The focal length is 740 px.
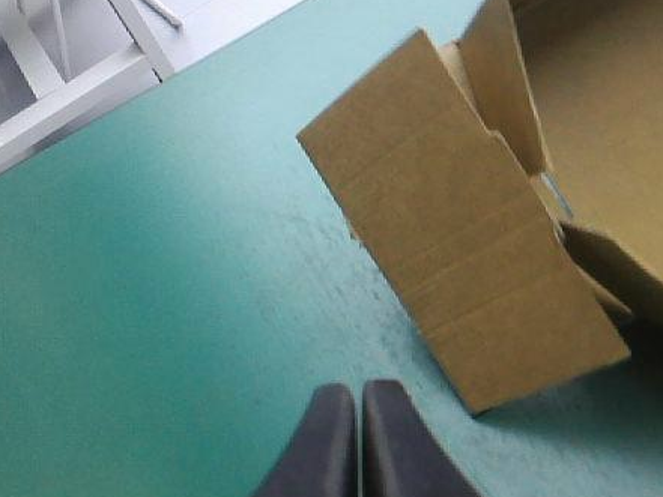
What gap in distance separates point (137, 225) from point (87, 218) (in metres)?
0.05

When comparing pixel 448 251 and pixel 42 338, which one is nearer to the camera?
pixel 448 251

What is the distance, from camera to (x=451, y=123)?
352mm

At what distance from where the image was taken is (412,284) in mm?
387

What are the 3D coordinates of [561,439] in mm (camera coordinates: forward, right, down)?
(374, 116, 96)

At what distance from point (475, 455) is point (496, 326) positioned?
6.9cm

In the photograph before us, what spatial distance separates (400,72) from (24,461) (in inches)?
13.05

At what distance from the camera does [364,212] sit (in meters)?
0.39

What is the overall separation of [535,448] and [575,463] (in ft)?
0.07

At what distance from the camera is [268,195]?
1.838 ft

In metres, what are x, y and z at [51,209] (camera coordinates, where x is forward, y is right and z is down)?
(0.631, -0.234, -0.033)

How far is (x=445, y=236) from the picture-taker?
0.37 m

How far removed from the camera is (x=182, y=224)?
1.865 ft

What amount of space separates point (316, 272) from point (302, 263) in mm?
14

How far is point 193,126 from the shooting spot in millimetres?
645

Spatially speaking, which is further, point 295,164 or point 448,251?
point 295,164

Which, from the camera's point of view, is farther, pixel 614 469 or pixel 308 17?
pixel 308 17

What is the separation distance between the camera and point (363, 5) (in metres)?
0.69

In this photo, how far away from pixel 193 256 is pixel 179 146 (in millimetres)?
131

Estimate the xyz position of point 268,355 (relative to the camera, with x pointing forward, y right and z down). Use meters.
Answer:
(0.466, -0.039, 0.067)

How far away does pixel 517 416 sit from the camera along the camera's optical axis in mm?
389
